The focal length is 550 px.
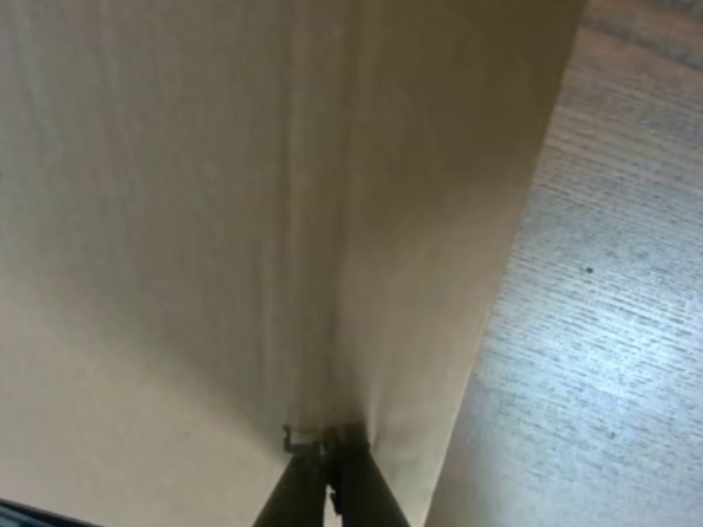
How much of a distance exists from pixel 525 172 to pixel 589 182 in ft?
0.07

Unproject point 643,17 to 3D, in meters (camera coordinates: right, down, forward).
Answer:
(0.073, -0.061, 0.138)

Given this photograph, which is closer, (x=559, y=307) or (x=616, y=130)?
(x=616, y=130)

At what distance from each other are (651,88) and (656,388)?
0.11 m

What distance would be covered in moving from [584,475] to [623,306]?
0.09 meters

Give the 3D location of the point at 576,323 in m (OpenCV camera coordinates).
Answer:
(0.077, 0.021, 0.189)

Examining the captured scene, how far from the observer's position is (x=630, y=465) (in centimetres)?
21.9

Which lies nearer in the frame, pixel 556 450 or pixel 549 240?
pixel 549 240

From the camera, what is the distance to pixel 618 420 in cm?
20.8

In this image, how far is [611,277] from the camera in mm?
177

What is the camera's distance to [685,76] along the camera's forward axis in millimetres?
143

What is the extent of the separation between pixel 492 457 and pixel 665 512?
75 millimetres

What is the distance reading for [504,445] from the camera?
0.748 feet

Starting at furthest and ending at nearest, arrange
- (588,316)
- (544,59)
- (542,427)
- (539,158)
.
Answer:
(542,427) → (588,316) → (539,158) → (544,59)

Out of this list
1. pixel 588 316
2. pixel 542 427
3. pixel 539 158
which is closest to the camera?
pixel 539 158

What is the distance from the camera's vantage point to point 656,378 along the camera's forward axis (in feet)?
0.64

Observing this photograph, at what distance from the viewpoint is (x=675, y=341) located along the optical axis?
185mm

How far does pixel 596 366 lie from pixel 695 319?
3.5 centimetres

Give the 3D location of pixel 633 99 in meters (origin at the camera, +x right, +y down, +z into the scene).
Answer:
(0.076, -0.044, 0.149)

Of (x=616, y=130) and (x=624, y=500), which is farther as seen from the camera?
(x=624, y=500)

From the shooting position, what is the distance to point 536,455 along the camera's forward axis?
22.7cm

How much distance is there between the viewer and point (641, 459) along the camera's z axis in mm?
216

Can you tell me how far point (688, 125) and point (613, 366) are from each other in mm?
87
